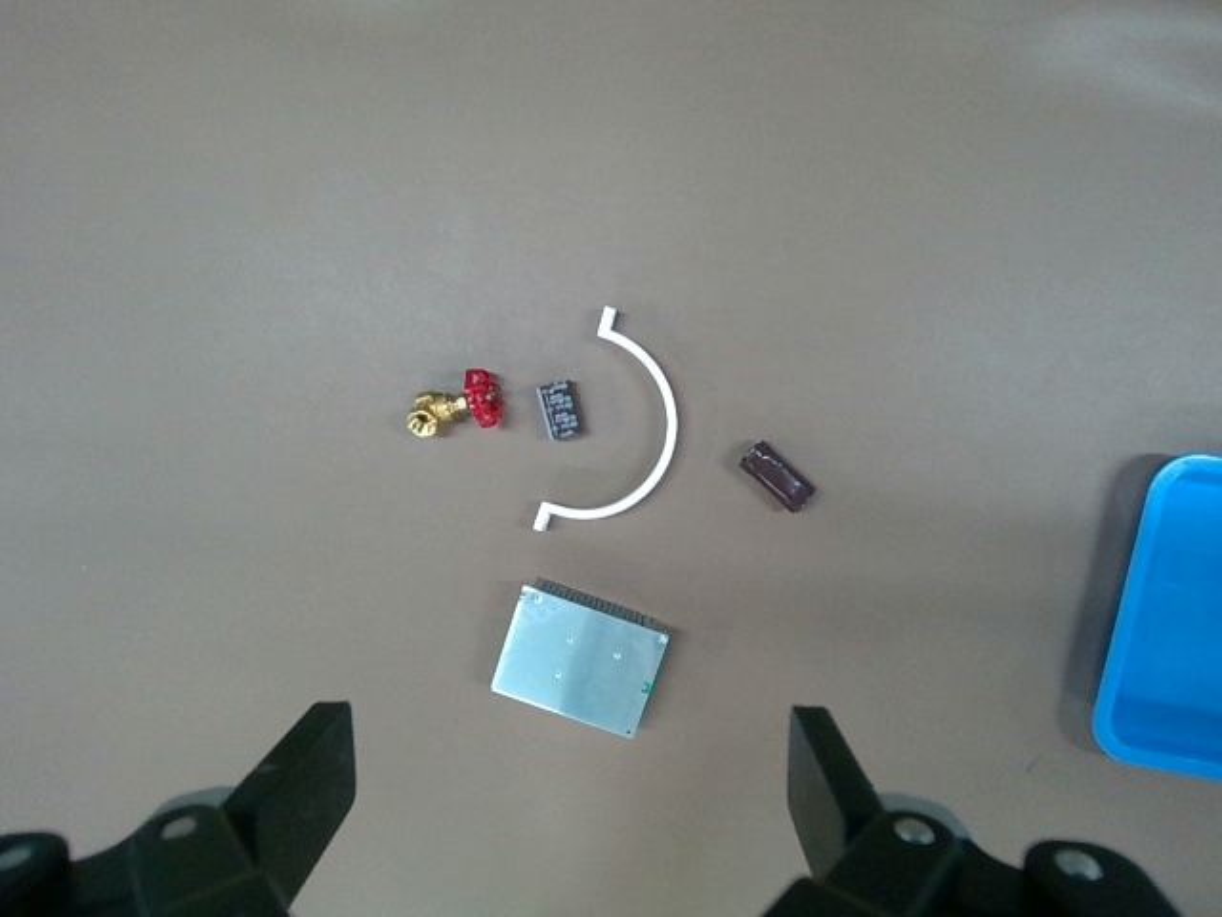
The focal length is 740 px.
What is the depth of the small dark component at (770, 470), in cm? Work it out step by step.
Physical size ~ 6.5 cm
Opposite edges: (749, 450), (806, 503)
Size in pixels = sqrt((806 - 749)**2 + (503 - 450)**2) = 78 px
Distance = focal length * physical size / size in pixels = 740 * 6.5 / 78 = 61.7 cm
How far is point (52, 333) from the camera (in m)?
0.664
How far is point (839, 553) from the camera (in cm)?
64.1
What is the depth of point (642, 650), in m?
0.622
